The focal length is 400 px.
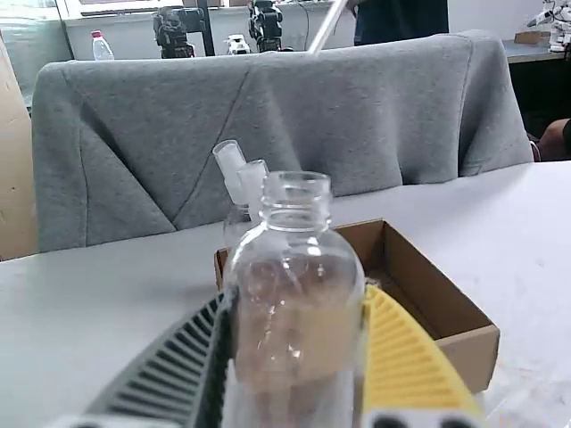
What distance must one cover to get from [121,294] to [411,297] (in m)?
0.26

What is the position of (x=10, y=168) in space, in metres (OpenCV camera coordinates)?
(-0.648, -0.110, 0.947)

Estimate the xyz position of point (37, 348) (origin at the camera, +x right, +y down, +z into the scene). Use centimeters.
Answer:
(-20.1, 10.7, 32.5)

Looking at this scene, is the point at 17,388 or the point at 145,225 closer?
the point at 17,388

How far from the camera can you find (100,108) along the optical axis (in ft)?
1.17

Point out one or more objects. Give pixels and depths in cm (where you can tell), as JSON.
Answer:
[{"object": "clear bottle", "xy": [293, 294]}, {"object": "cardboard box", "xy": [428, 294], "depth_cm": 30.1}]

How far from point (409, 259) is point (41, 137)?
33.8 centimetres

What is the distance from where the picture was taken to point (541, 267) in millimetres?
365

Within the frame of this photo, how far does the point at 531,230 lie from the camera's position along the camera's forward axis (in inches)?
16.41

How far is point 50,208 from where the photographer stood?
409mm

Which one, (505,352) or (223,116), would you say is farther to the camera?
(223,116)

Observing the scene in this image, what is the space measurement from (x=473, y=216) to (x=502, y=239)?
5.0 centimetres

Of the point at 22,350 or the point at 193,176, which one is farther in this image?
the point at 193,176

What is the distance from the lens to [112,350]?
318 millimetres

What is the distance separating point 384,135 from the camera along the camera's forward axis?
1.455ft

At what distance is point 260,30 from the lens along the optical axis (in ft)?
2.83

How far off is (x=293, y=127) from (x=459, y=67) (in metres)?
0.18

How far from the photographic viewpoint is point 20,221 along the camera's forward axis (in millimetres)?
958
